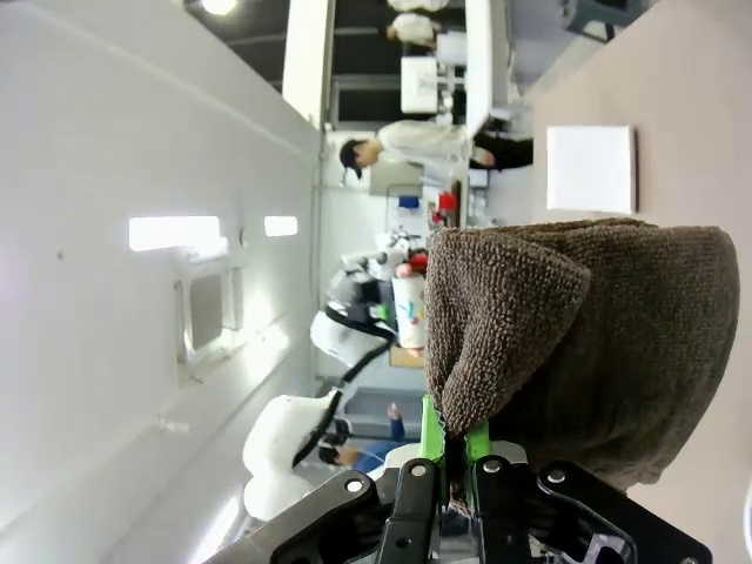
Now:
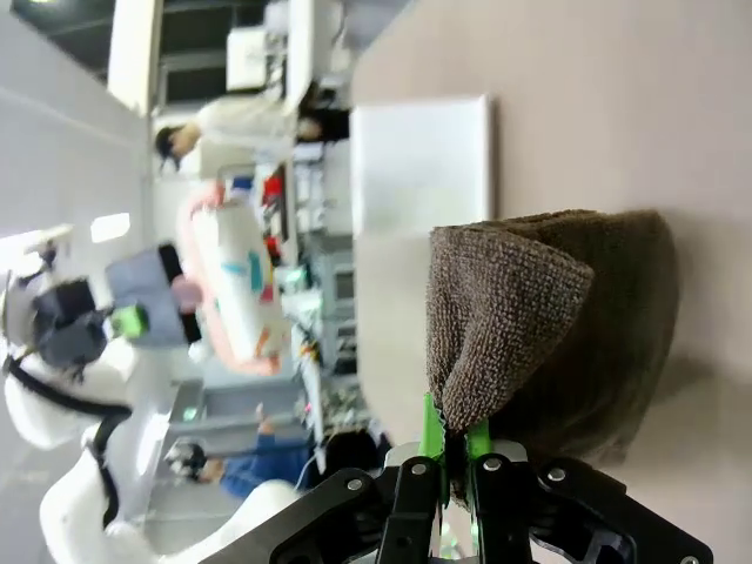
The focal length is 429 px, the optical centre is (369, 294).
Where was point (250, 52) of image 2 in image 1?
[423, 78]
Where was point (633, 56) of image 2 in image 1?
[705, 107]
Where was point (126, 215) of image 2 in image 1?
[293, 219]
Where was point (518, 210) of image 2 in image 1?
[650, 202]
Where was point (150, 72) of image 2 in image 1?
[324, 89]
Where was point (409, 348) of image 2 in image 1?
hidden
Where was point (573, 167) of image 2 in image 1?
[678, 172]
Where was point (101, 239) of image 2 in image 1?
[273, 234]
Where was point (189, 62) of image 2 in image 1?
[361, 83]
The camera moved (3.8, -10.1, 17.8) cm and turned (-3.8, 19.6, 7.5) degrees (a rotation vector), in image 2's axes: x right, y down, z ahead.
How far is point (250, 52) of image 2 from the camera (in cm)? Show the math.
In image 1: (423, 78)
Lens distortion: too large to triangulate
Estimated depth ≈ 386.4 cm
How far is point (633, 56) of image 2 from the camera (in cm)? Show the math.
In image 1: (705, 107)
Lens distortion: too large to triangulate
Estimated depth ≈ 16.2 cm
